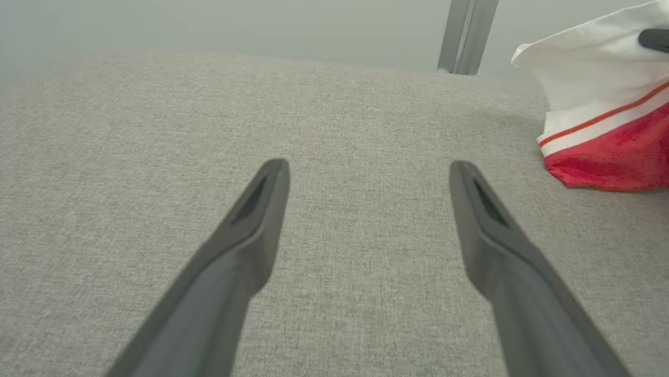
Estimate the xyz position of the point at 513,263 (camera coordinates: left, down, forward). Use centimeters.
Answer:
(-3.5, 1.4, 7.6)

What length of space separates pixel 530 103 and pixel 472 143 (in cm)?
11.5

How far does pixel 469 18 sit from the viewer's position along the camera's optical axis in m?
0.67

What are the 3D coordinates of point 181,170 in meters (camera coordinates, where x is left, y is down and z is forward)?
(0.101, -0.013, 0.268)

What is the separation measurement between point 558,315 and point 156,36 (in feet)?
2.69

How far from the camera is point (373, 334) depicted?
19.2cm

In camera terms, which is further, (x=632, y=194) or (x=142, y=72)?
(x=142, y=72)

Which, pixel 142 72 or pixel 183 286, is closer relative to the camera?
pixel 183 286

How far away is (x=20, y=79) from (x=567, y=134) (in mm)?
486

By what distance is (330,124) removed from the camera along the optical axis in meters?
0.32

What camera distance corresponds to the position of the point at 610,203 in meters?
0.26

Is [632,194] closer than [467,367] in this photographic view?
No

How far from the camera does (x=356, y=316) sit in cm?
19.8

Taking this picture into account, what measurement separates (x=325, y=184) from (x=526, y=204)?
13.2cm

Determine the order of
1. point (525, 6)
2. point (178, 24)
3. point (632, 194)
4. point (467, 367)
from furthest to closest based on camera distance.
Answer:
1. point (178, 24)
2. point (525, 6)
3. point (632, 194)
4. point (467, 367)

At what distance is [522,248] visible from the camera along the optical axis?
7.9cm

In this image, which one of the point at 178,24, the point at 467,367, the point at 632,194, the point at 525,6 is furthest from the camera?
the point at 178,24

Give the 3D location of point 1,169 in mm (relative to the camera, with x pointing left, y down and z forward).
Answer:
(221, -13, 269)

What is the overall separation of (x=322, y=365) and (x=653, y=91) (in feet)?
0.86

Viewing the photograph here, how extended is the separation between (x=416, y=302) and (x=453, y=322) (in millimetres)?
20

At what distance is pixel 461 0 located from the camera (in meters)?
0.65

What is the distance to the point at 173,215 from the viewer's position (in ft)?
0.78

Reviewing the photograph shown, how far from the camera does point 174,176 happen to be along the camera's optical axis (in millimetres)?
263
